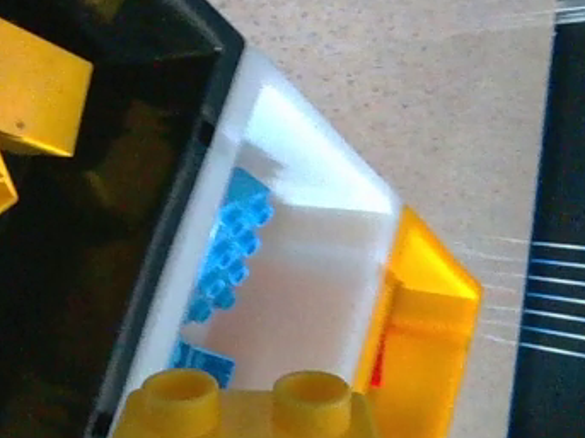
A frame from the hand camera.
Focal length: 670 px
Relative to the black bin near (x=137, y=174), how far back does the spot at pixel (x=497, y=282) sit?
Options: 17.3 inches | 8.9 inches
17.3 inches
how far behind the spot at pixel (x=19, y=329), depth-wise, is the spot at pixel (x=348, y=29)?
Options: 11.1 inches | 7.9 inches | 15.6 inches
7.9 inches
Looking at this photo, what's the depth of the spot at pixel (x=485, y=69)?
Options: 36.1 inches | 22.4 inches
22.4 inches
